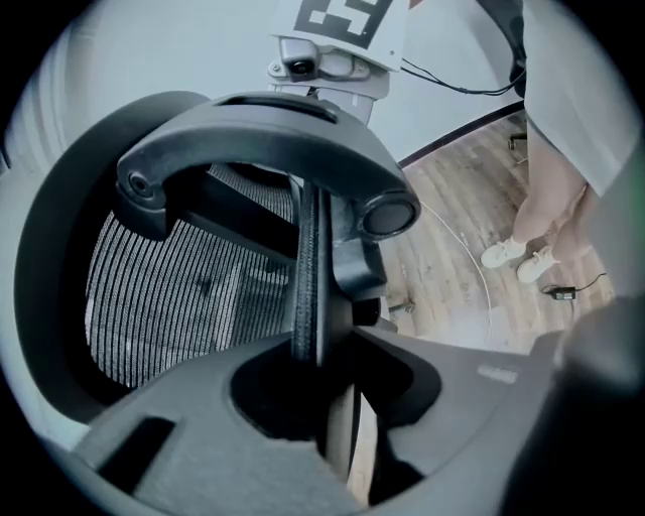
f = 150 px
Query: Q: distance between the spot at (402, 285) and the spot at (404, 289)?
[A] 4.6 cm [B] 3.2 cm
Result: [B] 3.2 cm
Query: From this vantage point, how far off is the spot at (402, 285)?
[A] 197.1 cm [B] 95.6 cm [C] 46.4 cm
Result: [B] 95.6 cm
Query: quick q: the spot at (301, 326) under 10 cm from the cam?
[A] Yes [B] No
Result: [A] Yes
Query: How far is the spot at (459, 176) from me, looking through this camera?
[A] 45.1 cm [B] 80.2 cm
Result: [B] 80.2 cm
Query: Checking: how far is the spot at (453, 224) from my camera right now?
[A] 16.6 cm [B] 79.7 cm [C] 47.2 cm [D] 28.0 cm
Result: [B] 79.7 cm
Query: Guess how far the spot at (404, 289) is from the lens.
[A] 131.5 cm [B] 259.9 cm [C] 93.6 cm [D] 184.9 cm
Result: [C] 93.6 cm
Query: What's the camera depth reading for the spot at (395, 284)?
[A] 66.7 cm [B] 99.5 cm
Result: [B] 99.5 cm
